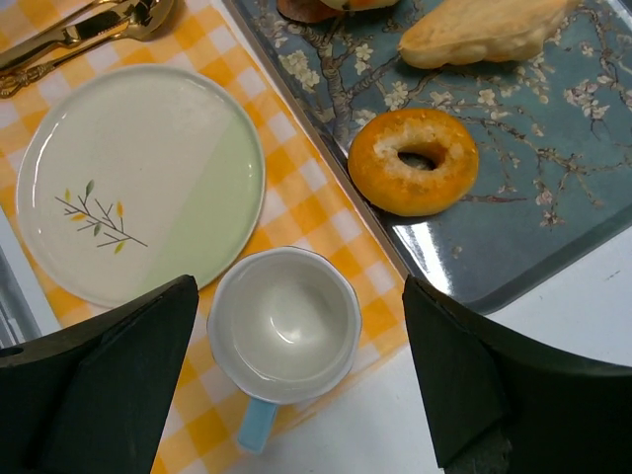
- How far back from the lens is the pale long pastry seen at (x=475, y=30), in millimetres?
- About 292 millimetres.
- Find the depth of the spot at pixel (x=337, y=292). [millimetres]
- Estimated at 232 millimetres.
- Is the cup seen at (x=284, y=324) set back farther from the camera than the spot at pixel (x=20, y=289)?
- no
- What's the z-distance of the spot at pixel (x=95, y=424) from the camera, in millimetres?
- Roughly 81 millimetres.
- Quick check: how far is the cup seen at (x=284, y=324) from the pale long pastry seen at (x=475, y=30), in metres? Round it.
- Just about 0.26 metres.
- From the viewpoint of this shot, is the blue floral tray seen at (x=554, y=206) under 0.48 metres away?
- yes
